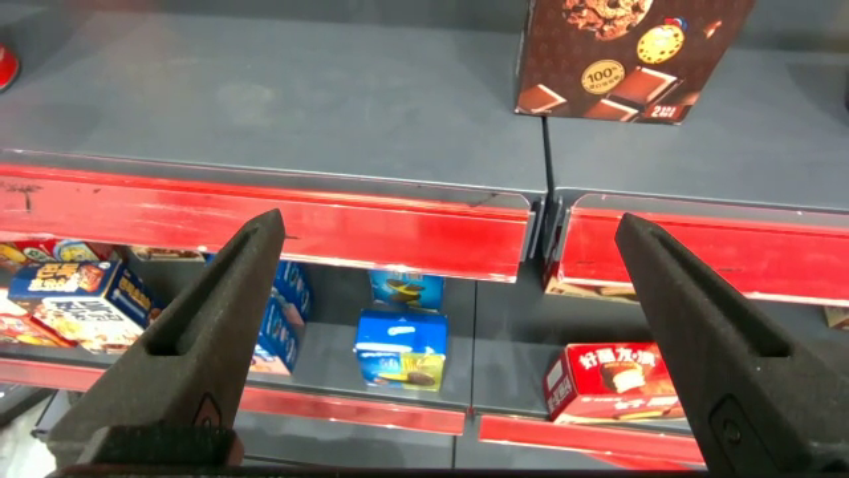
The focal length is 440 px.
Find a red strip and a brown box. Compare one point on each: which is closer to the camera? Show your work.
Red strip: pixel (40, 373), depth ~ 57.6 cm
Brown box: pixel (620, 55), depth ~ 19.9 cm
Compare the depths: 19.9 < 57.6
Answer: brown box
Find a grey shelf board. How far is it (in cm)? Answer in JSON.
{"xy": [352, 92], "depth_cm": 24.7}
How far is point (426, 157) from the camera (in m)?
0.217
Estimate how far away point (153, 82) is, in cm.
25.6
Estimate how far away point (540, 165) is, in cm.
21.3
